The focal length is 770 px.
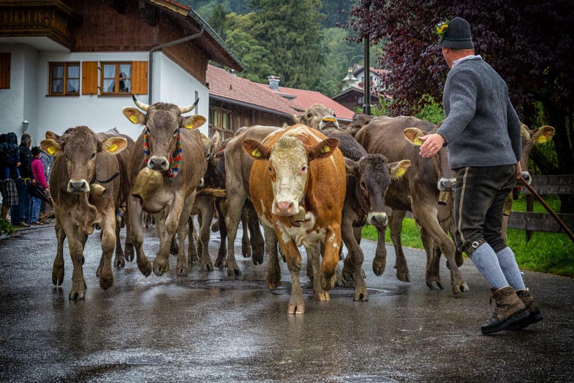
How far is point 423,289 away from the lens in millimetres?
9031

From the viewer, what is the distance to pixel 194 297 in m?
8.24

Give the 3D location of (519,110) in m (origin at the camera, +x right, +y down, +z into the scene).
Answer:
(4.45, -1.55, 14.80)

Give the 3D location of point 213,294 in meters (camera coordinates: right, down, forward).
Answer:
(-0.82, 1.13, 8.55)

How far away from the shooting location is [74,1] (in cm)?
3195

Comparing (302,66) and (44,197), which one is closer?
(44,197)

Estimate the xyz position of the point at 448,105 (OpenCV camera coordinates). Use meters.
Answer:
(1.38, -0.73, 6.60)

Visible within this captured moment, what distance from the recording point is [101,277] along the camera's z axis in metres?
8.44

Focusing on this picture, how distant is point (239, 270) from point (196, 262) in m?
2.15

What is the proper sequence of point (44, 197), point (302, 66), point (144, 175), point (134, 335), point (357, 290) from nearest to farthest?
point (134, 335), point (357, 290), point (144, 175), point (44, 197), point (302, 66)

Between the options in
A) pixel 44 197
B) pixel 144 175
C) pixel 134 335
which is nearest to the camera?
pixel 134 335

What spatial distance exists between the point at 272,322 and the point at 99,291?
2.90 m

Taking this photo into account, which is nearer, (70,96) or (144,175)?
(144,175)

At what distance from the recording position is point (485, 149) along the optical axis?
6.36 meters

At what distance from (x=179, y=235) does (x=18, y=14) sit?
854 inches

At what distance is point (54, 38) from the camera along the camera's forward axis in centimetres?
2970

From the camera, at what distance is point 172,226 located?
1001cm

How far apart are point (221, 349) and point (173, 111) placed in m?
5.31

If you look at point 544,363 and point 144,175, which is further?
point 144,175

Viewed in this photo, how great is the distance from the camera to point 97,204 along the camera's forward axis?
903 centimetres

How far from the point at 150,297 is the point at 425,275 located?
12.9 ft

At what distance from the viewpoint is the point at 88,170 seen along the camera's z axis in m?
8.80

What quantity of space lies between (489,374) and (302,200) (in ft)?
9.96
